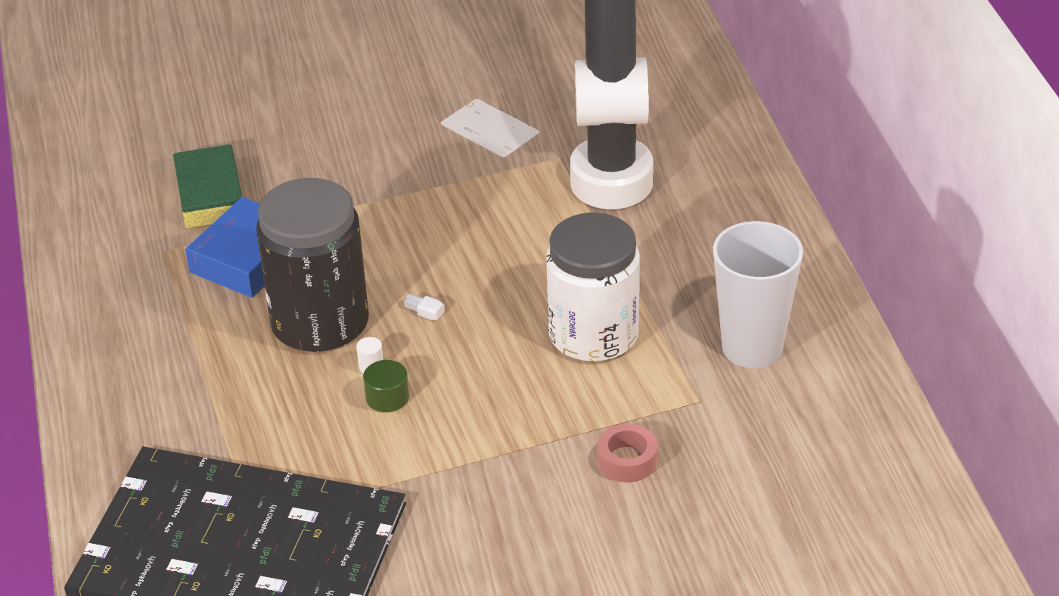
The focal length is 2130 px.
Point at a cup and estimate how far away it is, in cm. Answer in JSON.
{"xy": [756, 290], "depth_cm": 175.0}
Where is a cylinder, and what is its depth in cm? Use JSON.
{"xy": [386, 386], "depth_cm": 177.8}
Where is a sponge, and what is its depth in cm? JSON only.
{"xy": [206, 184], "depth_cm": 199.1}
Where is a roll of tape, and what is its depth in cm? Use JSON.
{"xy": [630, 465], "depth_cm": 171.5}
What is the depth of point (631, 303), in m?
1.804
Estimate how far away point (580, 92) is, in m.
1.910
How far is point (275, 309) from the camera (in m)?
1.831
